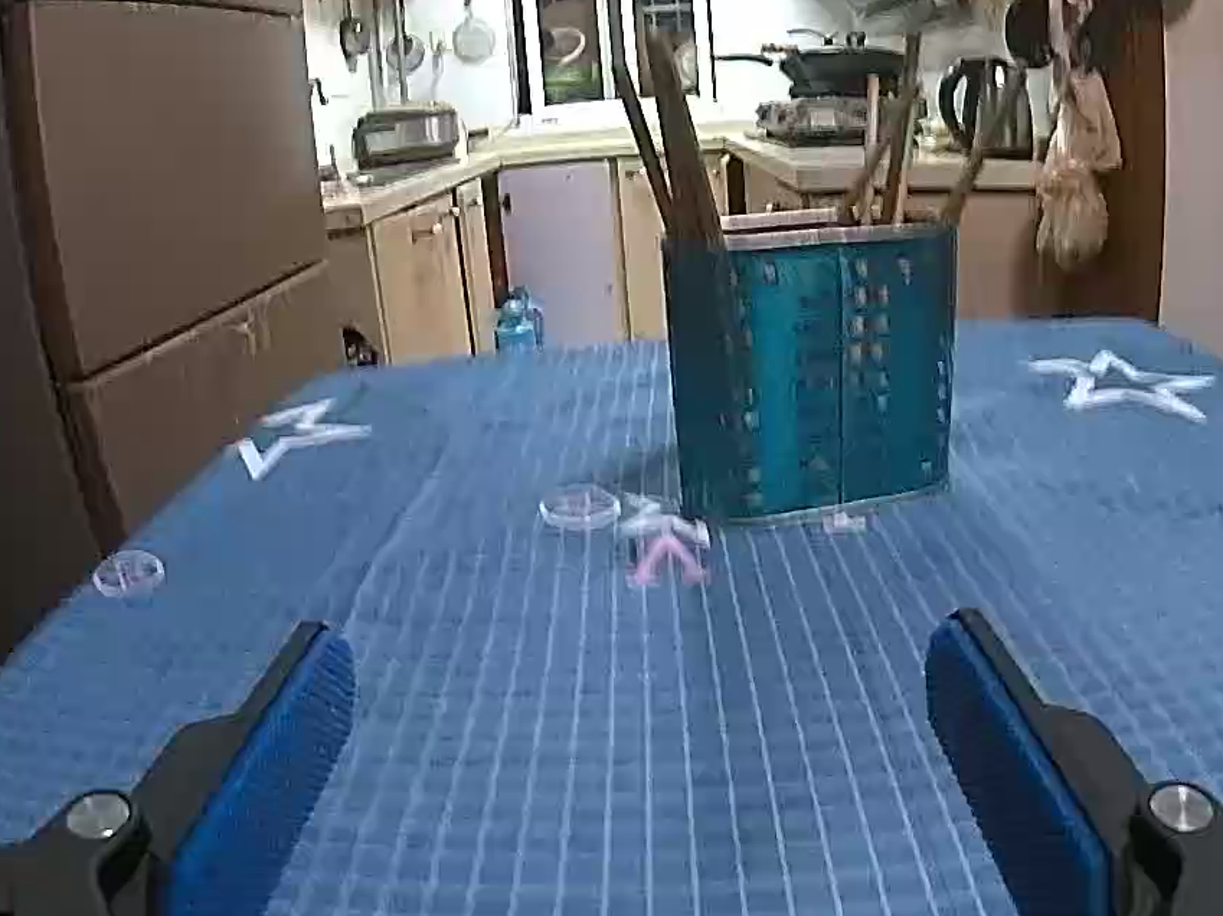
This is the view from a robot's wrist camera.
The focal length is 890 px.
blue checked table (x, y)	x=578, y=823
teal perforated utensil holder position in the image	x=811, y=370
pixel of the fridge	x=117, y=30
